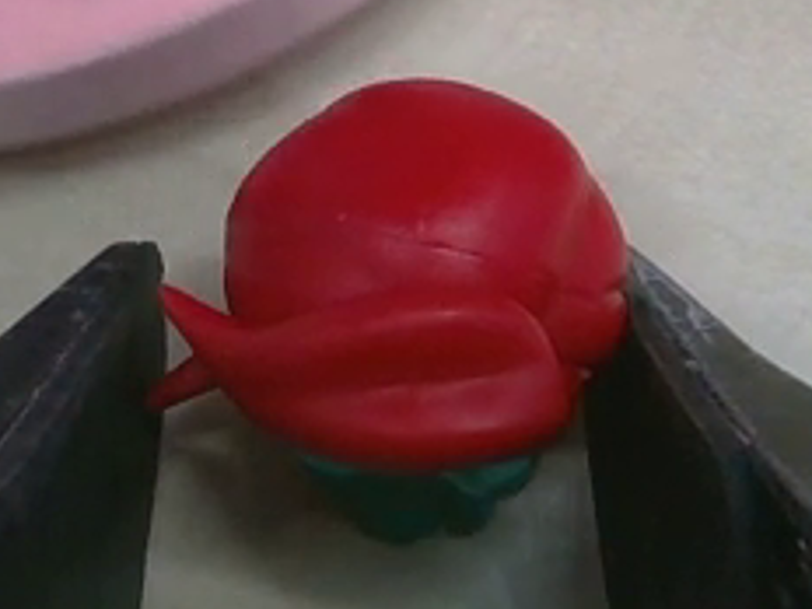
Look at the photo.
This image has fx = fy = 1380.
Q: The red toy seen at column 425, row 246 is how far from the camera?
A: 104 millimeters
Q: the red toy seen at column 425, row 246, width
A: 32 millimeters
